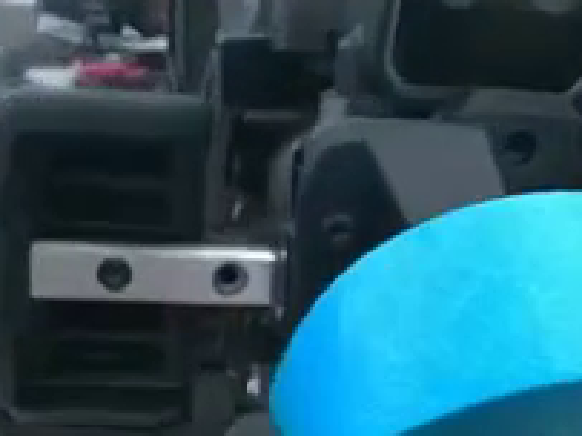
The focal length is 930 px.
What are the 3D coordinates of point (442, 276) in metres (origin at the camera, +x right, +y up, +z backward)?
(0.015, -0.006, -0.094)

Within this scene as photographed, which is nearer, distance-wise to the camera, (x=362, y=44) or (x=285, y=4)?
(x=362, y=44)

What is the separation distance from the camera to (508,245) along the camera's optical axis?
9.5 cm

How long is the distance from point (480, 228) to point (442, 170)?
0.053 metres

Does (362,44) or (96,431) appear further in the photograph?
(362,44)

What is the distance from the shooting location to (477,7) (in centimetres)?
18.4

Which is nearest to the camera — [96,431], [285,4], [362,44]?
[96,431]

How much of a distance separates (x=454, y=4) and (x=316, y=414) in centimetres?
11.3

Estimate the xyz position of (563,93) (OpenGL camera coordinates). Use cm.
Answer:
(5.4, 2.4, -19.2)

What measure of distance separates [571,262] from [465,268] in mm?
10

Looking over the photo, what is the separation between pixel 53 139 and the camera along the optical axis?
0.520ft

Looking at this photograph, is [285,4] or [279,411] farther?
[285,4]

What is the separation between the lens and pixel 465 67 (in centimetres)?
18.9

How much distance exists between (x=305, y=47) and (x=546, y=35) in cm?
7.3

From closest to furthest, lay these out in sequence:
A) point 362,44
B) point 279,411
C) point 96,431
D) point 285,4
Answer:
point 279,411 < point 96,431 < point 362,44 < point 285,4

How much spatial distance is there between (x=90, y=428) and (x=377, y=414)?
0.301 ft

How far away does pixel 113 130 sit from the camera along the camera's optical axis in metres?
0.160

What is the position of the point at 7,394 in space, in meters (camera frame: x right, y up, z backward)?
(-0.050, -0.031, -0.162)

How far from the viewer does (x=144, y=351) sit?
17.4cm

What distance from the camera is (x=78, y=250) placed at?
0.161 meters

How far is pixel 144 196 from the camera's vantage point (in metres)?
0.165

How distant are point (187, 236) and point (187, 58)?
0.912 ft

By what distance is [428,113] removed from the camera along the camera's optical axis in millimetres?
191
